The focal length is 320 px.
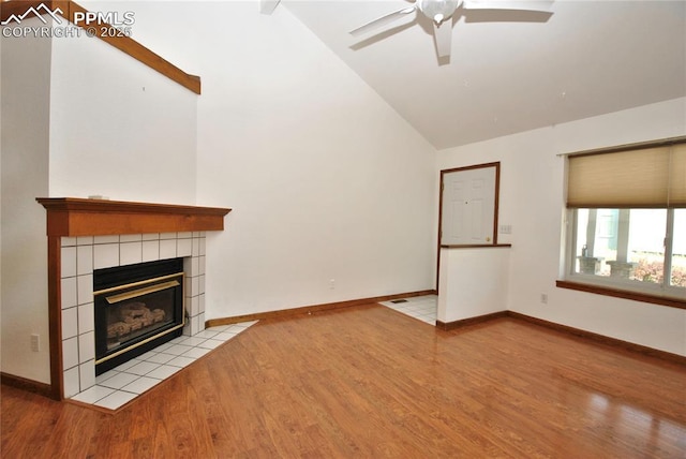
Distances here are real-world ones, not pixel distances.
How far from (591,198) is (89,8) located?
501cm

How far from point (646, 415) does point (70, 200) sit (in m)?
3.86

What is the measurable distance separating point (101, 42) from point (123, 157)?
0.80 m

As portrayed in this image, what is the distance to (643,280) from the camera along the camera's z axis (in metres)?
3.16

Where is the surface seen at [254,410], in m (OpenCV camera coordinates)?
(-0.56, 1.15, 2.02)

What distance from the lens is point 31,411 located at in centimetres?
193

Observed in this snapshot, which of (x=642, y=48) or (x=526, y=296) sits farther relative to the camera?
(x=526, y=296)

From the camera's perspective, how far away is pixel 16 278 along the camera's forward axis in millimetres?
2109

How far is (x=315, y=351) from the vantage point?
2.92 meters

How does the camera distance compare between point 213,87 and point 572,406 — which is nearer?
point 572,406

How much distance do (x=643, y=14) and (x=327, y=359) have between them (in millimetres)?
3606

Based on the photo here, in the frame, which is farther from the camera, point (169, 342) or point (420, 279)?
point (420, 279)

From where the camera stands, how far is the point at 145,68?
259cm

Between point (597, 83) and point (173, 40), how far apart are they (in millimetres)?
4029

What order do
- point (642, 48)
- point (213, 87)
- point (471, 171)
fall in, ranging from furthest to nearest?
point (471, 171)
point (213, 87)
point (642, 48)

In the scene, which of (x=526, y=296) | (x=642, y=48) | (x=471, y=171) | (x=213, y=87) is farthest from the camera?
(x=471, y=171)

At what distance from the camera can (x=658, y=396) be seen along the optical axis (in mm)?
2281

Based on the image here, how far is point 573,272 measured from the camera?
369cm

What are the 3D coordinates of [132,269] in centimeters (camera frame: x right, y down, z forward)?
(-173, 33, 259)

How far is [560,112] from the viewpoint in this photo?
11.4ft

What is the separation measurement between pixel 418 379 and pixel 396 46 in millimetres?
3382

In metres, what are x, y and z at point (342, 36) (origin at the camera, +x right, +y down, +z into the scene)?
(-0.01, -2.30, 3.77)

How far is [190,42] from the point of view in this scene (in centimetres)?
312
